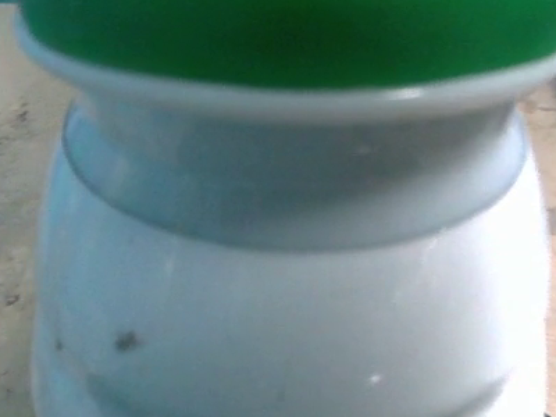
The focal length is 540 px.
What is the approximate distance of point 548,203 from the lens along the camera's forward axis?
0.979ft

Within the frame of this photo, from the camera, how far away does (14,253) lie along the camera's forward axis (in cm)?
30.5

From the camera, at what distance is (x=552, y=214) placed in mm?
292

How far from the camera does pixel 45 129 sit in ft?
1.323

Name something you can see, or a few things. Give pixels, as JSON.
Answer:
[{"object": "white-labelled bottle", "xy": [285, 341]}]

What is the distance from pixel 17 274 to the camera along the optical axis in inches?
11.53

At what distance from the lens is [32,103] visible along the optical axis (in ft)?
1.432

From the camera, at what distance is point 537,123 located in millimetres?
357

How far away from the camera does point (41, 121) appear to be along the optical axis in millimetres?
413
